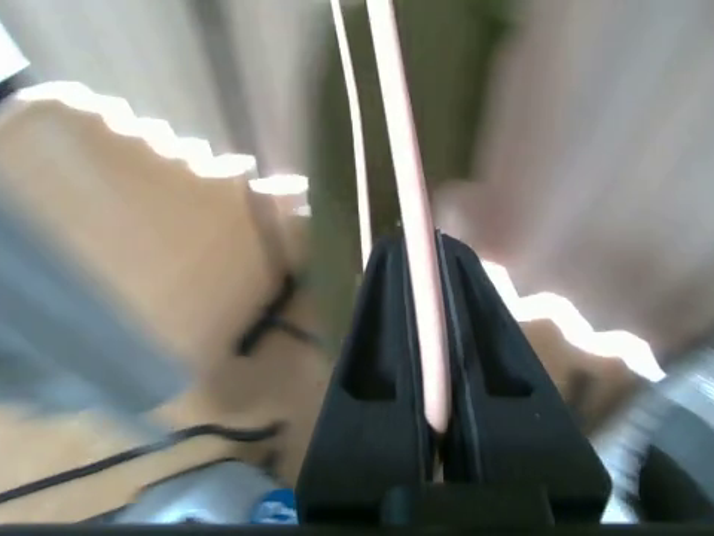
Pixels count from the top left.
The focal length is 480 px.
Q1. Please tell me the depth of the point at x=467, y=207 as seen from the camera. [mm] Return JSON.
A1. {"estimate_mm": 951}

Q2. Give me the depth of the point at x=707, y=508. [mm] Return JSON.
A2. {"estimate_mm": 756}

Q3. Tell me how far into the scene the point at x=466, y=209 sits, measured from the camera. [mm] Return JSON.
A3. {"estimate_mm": 951}

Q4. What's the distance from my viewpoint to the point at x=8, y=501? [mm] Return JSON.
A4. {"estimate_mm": 1053}

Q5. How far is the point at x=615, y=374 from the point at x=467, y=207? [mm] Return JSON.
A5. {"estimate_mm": 521}

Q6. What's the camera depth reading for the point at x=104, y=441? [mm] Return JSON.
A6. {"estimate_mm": 1096}

